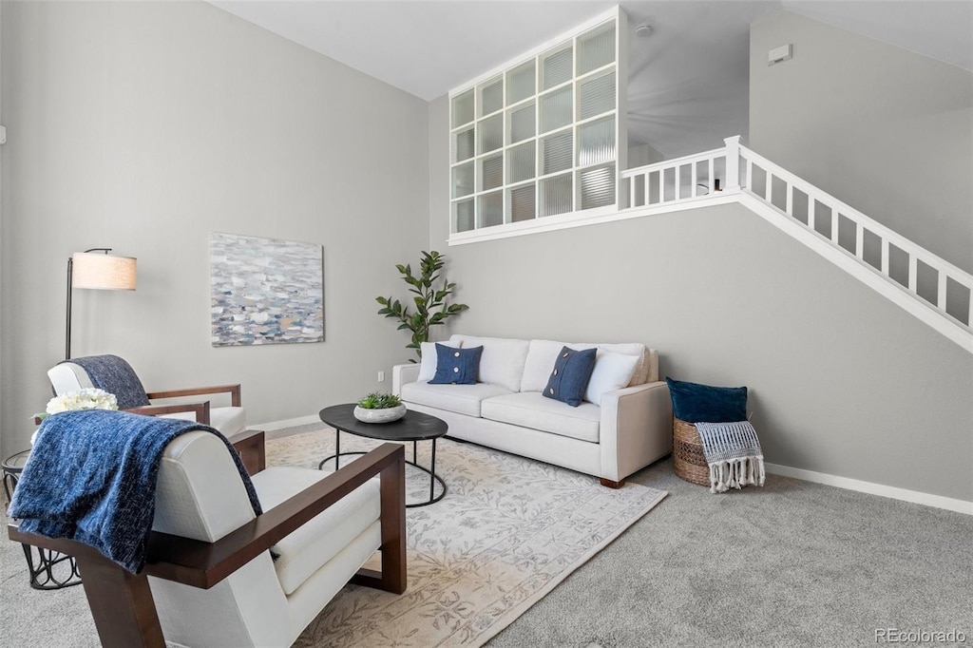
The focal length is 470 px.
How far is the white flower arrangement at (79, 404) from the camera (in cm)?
159.6
